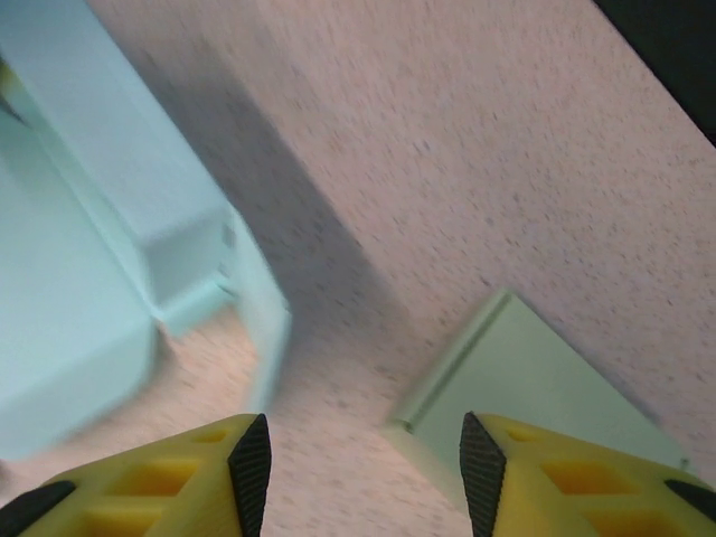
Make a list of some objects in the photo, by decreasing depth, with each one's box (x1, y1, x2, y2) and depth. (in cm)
- light green box: [385, 290, 689, 510]; 24.5 cm
- light blue open box: [0, 0, 291, 460]; 22.6 cm

